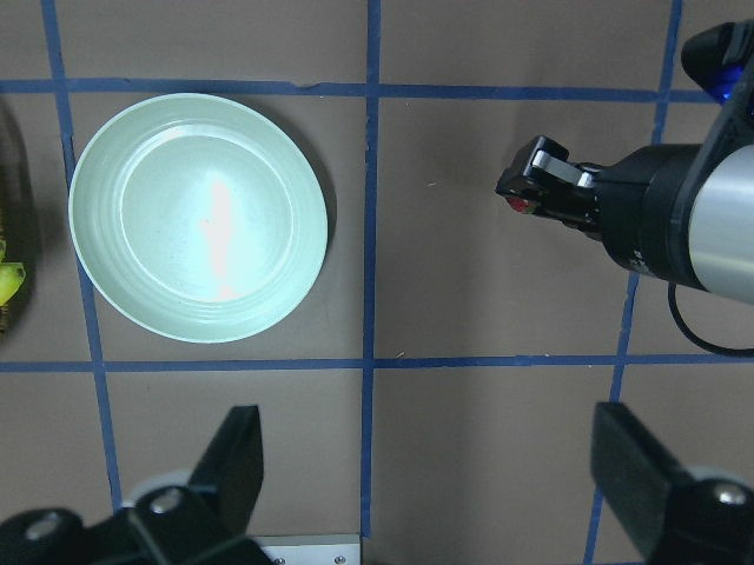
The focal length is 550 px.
* **in-plane offset from the gripper axis to the plate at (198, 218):** left by 0.171m, up by 0.029m
* **the plate depth estimate:** 0.447m
